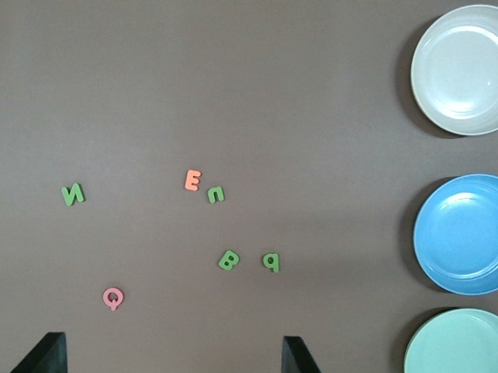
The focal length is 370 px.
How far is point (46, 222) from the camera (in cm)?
61.1
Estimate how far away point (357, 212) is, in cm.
61.0
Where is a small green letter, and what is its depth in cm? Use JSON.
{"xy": [229, 258], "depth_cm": 61.3}
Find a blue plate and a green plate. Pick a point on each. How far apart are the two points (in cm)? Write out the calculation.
Blue plate: at (456, 221), depth ~ 60.3 cm
Green plate: at (451, 366), depth ~ 62.4 cm
Difference across the image ~ 25.0 cm
Depth difference = 62.4 - 60.3 = 2.1 cm
Total distance = sqrt(difference across the image**2 + depth difference**2) = sqrt(25.0**2 + 2.1**2) = 25.1 cm
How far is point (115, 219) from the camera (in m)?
0.611
